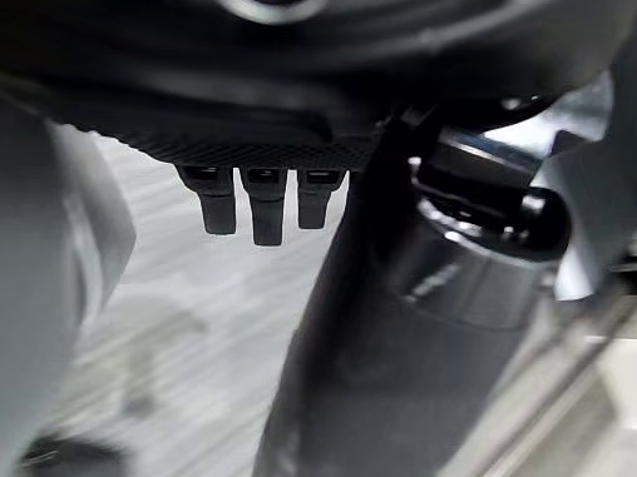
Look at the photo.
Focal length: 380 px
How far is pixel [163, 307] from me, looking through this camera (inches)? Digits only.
21.9
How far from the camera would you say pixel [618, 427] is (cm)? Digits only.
97.2
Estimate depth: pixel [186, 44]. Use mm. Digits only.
49
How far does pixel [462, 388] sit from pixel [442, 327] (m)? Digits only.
0.017
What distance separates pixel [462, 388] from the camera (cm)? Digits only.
7.1
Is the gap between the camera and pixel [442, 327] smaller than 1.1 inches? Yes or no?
no
